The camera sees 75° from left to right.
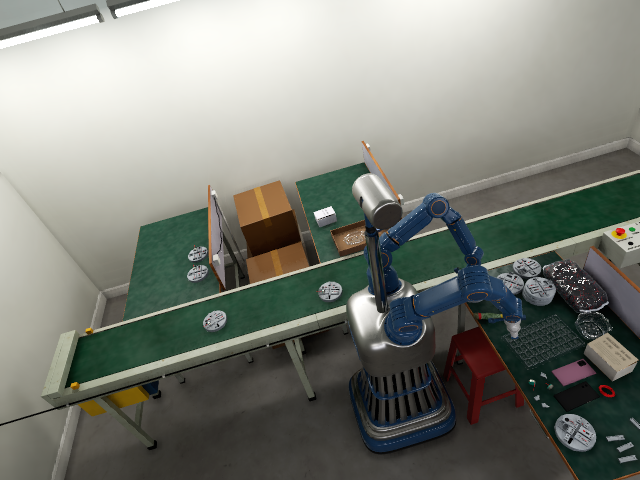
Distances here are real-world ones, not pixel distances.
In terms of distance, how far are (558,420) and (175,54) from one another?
274.2 cm

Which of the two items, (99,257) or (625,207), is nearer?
(625,207)

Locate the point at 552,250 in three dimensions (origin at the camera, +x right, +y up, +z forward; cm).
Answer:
(120.3, -5.4, 217.4)

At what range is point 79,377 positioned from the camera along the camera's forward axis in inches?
85.22

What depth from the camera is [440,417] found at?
2.225m

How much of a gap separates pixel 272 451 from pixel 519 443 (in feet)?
4.463

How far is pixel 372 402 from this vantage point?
2182 mm

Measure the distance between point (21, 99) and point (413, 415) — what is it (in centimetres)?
294.2

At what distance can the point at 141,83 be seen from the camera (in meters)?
2.656

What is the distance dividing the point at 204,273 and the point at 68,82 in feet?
4.706

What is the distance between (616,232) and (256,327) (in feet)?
6.199

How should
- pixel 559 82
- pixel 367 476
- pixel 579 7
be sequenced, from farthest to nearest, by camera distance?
pixel 559 82 → pixel 579 7 → pixel 367 476

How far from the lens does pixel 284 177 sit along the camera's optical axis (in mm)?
3306

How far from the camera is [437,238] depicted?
7.877ft

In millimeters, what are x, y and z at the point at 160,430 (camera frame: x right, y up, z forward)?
(-1017, -1215, 2679)

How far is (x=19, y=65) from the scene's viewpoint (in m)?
2.456

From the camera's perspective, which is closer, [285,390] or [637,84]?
[285,390]

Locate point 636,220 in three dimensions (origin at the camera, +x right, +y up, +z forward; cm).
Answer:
(166.5, 10.3, 221.0)

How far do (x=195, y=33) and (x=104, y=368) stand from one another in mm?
1983

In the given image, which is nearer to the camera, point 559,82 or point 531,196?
point 559,82

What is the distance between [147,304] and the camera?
8.078 ft

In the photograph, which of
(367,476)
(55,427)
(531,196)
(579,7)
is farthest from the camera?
(531,196)

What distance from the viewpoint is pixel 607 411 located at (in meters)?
1.569
